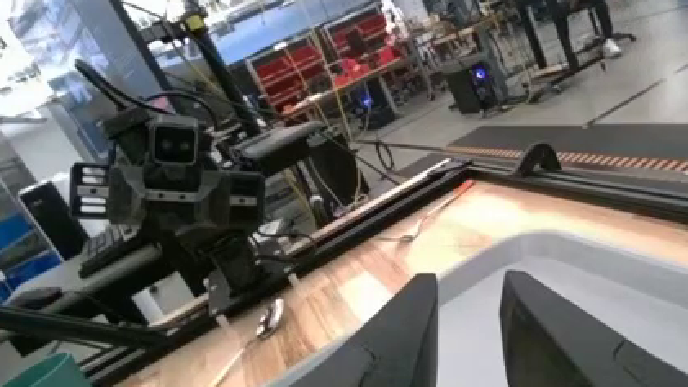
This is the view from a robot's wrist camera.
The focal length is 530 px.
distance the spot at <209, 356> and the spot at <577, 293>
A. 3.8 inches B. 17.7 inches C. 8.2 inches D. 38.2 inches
B
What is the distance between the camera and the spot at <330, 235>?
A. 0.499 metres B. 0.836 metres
B
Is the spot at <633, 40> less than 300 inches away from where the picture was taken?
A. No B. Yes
B
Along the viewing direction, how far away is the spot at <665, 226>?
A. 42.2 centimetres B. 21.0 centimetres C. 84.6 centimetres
A
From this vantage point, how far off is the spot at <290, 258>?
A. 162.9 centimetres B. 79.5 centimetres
B
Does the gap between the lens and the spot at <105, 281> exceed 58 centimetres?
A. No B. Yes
B
